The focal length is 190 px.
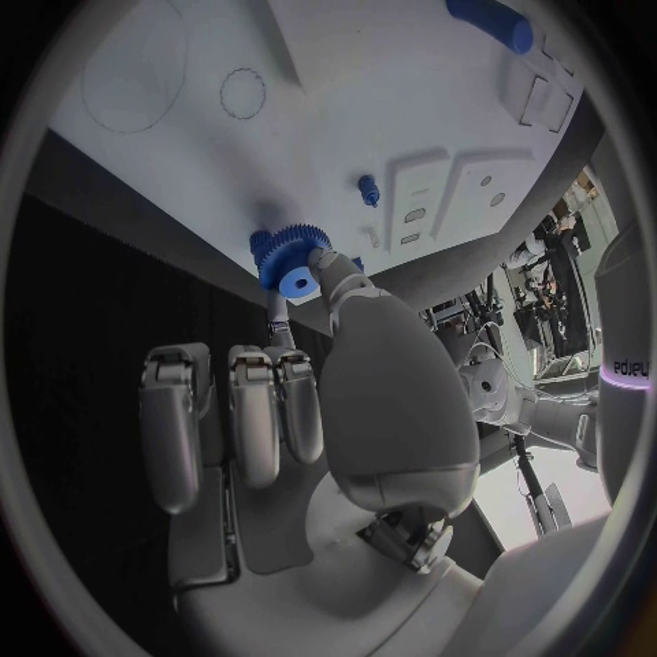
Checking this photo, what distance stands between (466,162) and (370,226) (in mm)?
105

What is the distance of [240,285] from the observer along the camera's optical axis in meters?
0.21

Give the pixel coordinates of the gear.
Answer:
(289, 267)

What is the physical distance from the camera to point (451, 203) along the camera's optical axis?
0.15 meters

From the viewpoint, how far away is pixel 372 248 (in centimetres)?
20.9

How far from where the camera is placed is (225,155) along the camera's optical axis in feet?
0.27

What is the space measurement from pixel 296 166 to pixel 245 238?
0.07m

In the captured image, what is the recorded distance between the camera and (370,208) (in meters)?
0.15

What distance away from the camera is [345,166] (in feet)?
0.36

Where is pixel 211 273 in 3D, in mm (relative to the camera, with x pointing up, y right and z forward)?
(48, -121, 175)

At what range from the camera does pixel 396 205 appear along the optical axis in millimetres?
145

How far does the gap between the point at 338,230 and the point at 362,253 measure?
5.6 cm

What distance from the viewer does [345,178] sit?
0.12 meters

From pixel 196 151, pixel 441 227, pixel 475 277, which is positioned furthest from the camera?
pixel 475 277

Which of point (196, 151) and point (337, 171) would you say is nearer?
point (196, 151)

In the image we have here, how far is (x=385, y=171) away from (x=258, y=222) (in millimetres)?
105

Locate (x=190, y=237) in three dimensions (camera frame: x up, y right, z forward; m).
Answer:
(0.060, -0.110, 0.124)

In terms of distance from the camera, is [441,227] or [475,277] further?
[475,277]
